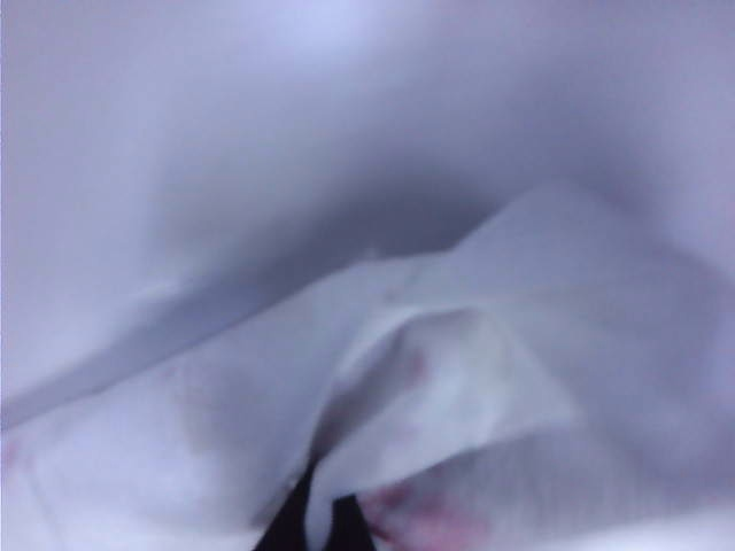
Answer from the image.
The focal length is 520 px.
### What's the depth of the point at <296, 534> in this frame? Spell it out.
three inches

### In this image, is the point at <339, 527> over 2 inches away from the camera? (yes/no)
yes

